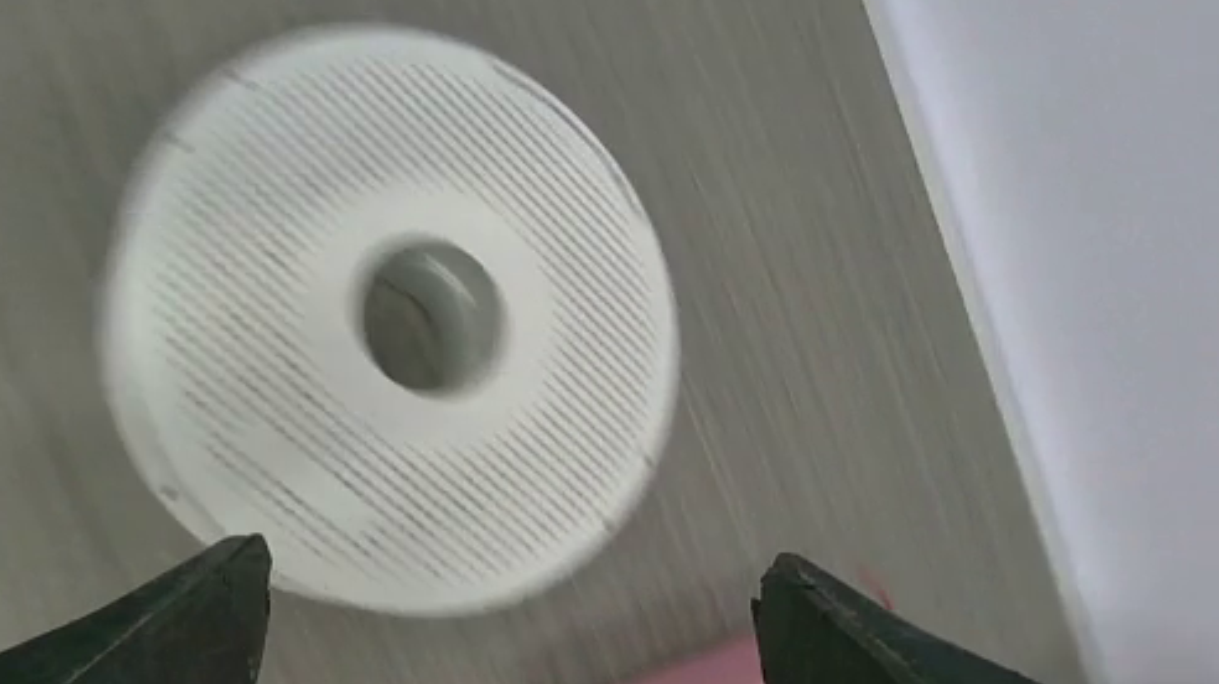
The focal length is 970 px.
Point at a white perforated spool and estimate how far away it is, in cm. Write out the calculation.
Location: (355, 142)
Edges: (112, 258), (676, 383)
Apparent span = √((676 - 112)² + (383 - 258)²) = 578 px
Physical span ≈ 20.1 cm
Distance = focal length · physical span / apparent span = 970 · 20.1 / 578 = 33.7 cm
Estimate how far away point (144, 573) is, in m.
0.34
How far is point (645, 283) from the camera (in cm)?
37.0
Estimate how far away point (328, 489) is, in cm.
30.6
